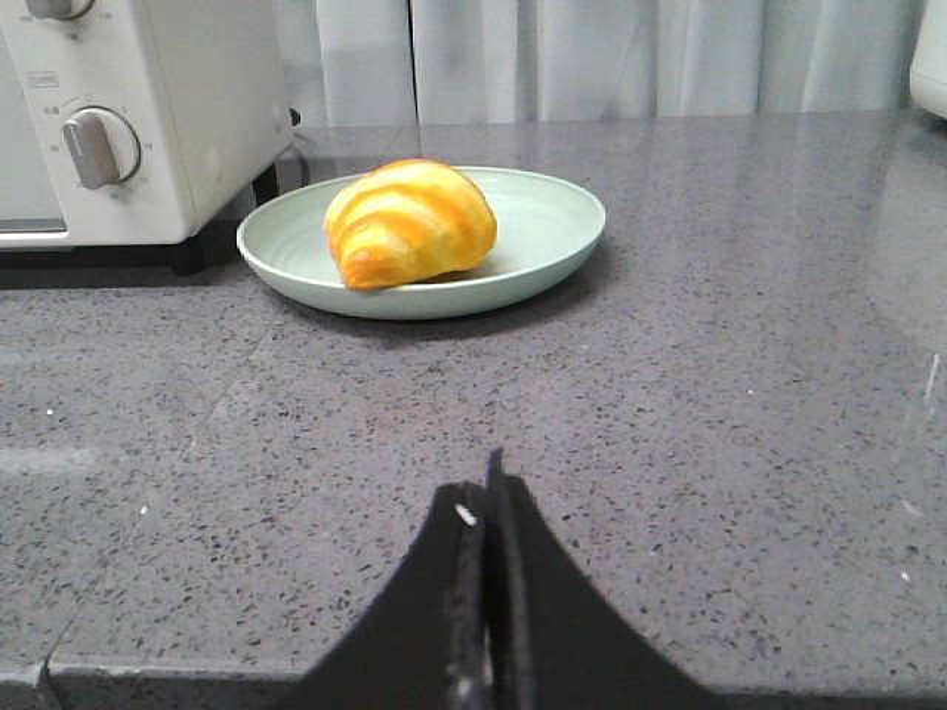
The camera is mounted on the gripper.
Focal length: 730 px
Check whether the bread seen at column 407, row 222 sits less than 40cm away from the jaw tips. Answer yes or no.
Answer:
yes
